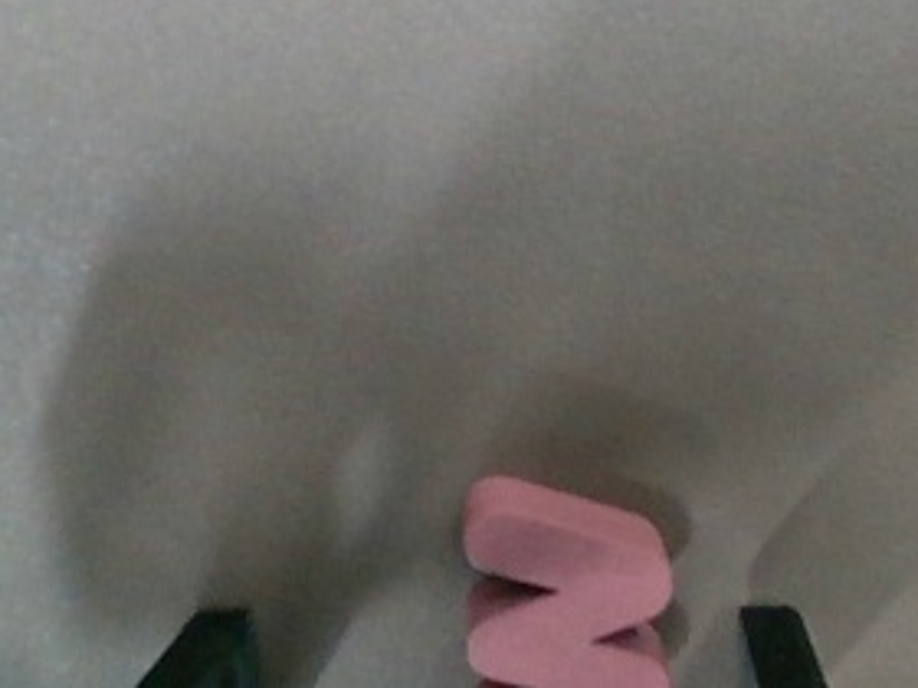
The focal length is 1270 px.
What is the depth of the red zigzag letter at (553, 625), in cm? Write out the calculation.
True span ≈ 2.0 cm
Edge pixels: (469, 628), (646, 623)
Apparent span = √((646 - 469)² + (628 - 623)²) = 177 px
Depth = focal length × true span / apparent span = 1270 × 2.0 / 177 = 14.4 cm
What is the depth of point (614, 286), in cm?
14.4
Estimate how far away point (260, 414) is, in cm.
14.4
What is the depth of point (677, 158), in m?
0.141
